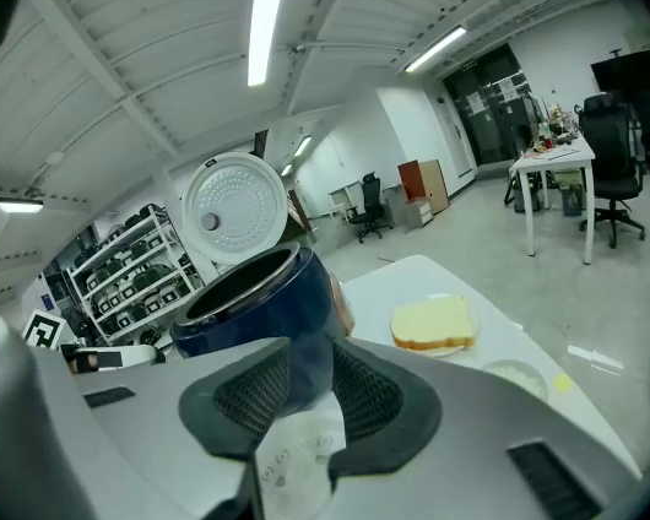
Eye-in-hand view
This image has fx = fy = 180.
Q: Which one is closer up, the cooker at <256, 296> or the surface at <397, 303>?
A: cooker at <256, 296>
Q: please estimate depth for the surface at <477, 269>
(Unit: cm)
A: 137.9
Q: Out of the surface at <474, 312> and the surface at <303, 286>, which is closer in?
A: surface at <303, 286>
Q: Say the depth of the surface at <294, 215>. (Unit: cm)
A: 504.8
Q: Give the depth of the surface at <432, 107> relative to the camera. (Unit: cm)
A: 273.3
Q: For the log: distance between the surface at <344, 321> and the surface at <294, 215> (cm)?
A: 503.9
